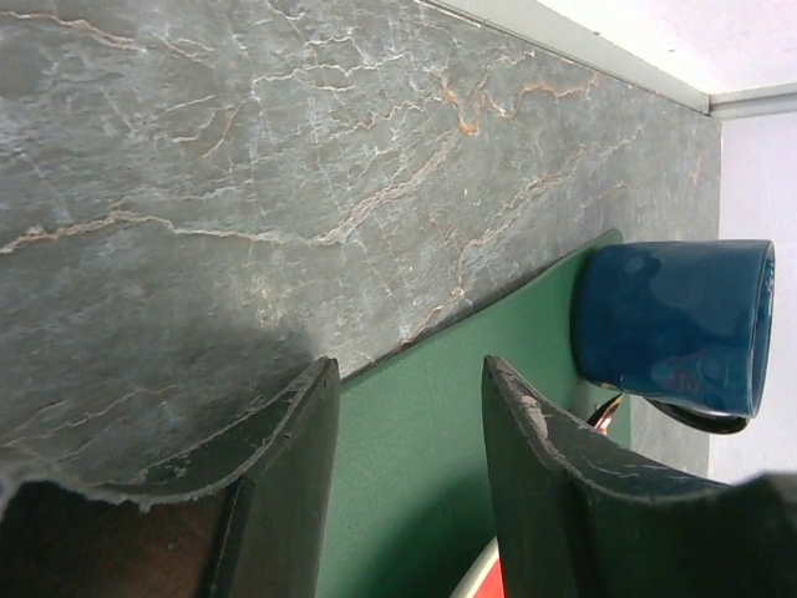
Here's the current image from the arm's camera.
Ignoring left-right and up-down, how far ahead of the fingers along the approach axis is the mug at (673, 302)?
8.3 cm.
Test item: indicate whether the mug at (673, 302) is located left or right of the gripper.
Right.
